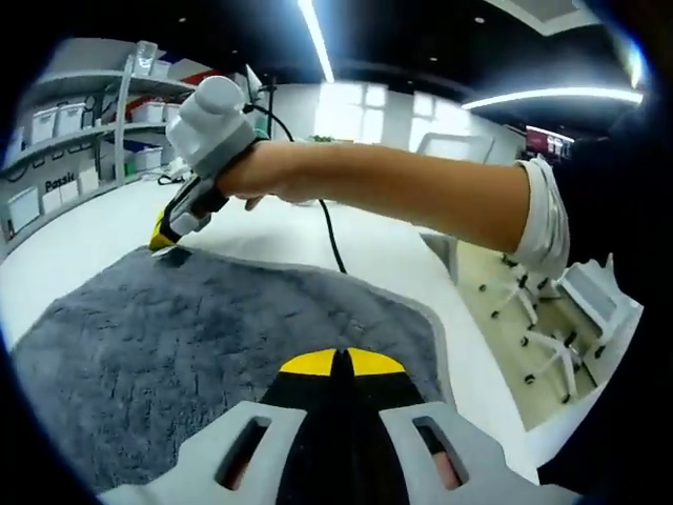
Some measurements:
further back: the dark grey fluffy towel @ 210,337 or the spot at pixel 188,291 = The spot at pixel 188,291.
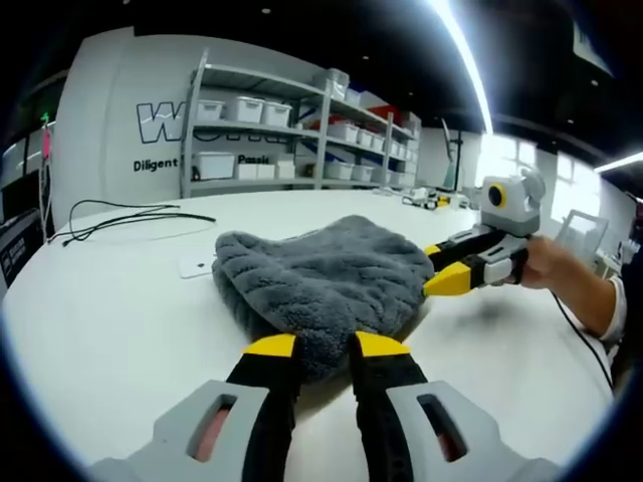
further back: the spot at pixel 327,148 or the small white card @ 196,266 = The spot at pixel 327,148.
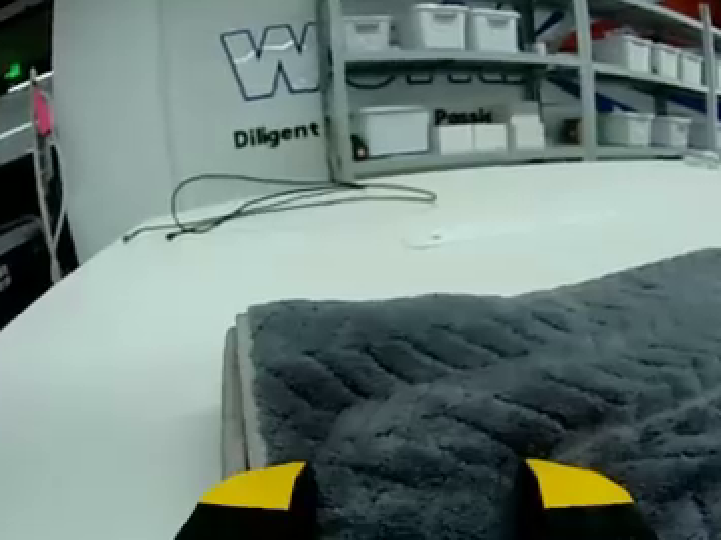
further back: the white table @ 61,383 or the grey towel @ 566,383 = The white table.
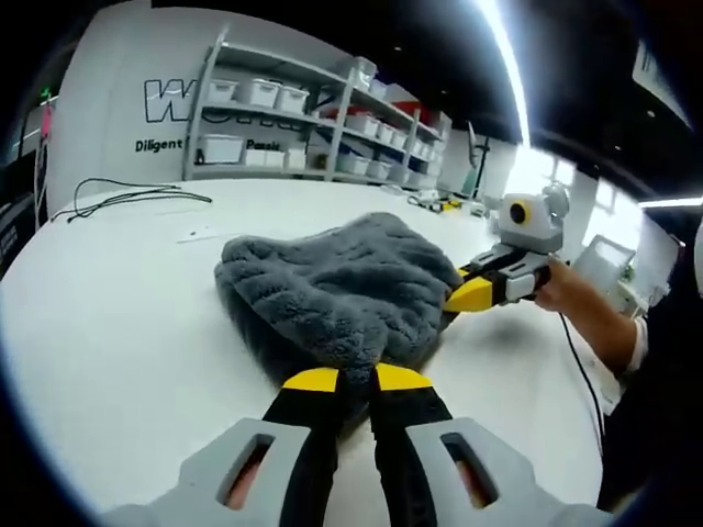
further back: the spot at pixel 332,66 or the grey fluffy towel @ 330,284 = The spot at pixel 332,66.
